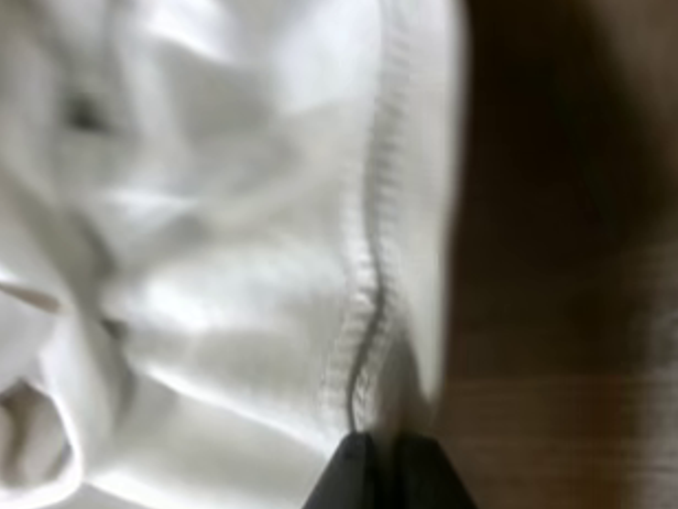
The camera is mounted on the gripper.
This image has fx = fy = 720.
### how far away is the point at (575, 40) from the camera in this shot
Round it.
Estimated at 9 centimetres.

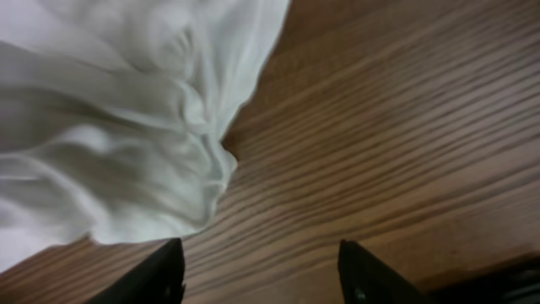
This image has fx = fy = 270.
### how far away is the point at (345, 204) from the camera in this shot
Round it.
Estimated at 21 centimetres.

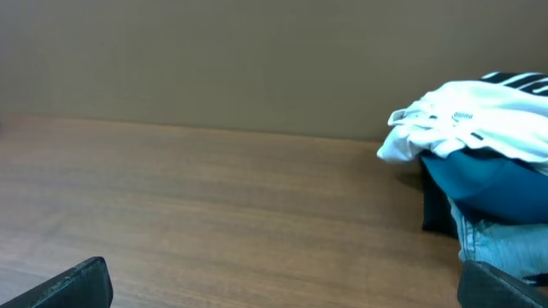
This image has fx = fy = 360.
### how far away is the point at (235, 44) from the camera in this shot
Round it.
Estimated at 60 centimetres.

